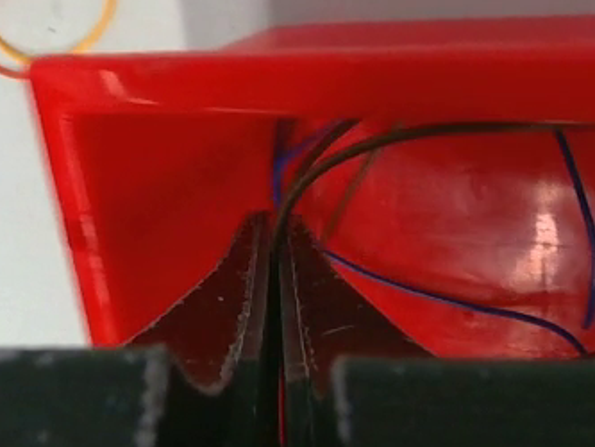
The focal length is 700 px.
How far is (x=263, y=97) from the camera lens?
103 mm

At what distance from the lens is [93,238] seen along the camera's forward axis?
0.136 meters

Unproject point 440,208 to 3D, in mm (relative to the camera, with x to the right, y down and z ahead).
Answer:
(37, -4, 182)

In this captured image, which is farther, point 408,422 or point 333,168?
point 333,168

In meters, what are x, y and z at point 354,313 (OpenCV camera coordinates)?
(0.007, 0.011, 0.092)

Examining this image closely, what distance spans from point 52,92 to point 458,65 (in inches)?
2.85

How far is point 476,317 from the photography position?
7.51 inches

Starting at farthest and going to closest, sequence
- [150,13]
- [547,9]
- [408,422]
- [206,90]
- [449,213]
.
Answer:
1. [150,13]
2. [449,213]
3. [547,9]
4. [206,90]
5. [408,422]

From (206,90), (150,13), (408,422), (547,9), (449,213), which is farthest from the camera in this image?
(150,13)

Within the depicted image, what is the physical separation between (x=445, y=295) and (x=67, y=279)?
15.2cm

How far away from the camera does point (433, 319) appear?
0.197 meters

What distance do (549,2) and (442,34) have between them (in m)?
0.024

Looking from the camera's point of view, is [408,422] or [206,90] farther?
[206,90]

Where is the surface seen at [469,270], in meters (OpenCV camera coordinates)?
(0.045, 0.012, 0.186)

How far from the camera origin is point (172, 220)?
0.155 m

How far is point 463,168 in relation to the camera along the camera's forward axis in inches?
6.85

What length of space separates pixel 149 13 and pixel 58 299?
0.429 feet

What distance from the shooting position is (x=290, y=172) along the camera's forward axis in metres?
0.194

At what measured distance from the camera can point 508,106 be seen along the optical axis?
0.087 metres

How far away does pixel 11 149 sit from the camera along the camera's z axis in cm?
25.7

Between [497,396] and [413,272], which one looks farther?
[413,272]

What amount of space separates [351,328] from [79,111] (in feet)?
0.214
